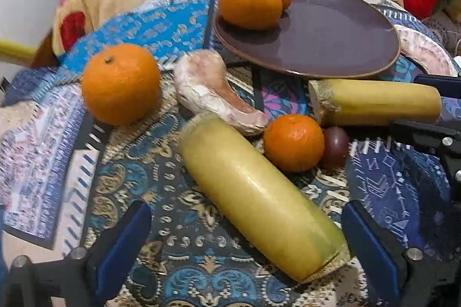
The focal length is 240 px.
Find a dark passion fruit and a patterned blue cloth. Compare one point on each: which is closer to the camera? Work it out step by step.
Dark passion fruit: at (334, 147), depth ≈ 14.1 cm
Patterned blue cloth: at (175, 259), depth ≈ 12.0 cm
Depths: 12.0 < 14.1
Answer: patterned blue cloth
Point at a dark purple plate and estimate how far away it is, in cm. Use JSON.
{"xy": [323, 40], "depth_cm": 21.9}
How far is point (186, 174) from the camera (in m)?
0.153
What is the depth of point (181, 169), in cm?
15.5
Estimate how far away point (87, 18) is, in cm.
46.3
